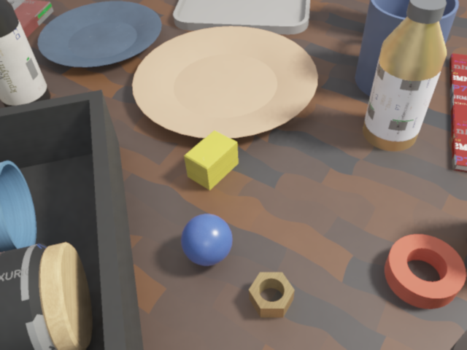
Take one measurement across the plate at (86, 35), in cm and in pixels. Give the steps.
Physical size ≈ 17.4 cm
Opposite edges: (38, 45), (160, 22)
Size in the image = sqrt((160 - 38)^2 + (45 - 22)^2) = 124 px
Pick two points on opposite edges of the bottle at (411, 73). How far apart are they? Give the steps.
Physical size ≈ 5.5 cm
Opposite edges: (377, 65), (436, 80)
Size in the image = sqrt((436 - 377)^2 + (80 - 65)^2) = 61 px
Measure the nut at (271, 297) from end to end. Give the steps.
Physical size ≈ 3.6 cm
Opposite edges: (271, 272), (271, 317)
Size in the image = 317 - 272 = 45 px
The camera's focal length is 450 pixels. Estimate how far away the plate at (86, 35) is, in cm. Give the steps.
Depth = focal length * physical size / size in the image = 450 * 17.4 / 124 = 63.1 cm
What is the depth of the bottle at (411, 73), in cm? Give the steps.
Depth = focal length * physical size / size in the image = 450 * 5.5 / 61 = 40.6 cm
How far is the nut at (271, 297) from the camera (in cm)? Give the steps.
Depth = focal length * physical size / size in the image = 450 * 3.6 / 45 = 36.0 cm
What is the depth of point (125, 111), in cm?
55.0
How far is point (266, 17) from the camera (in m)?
0.677
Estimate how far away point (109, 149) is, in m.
0.411
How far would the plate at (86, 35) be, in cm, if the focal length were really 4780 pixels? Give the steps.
Depth = focal length * physical size / size in the image = 4780 * 17.4 / 124 = 670.7 cm
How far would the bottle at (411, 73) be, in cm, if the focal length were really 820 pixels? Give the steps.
Depth = focal length * physical size / size in the image = 820 * 5.5 / 61 = 73.9 cm
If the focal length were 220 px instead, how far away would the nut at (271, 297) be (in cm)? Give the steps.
Depth = focal length * physical size / size in the image = 220 * 3.6 / 45 = 17.6 cm
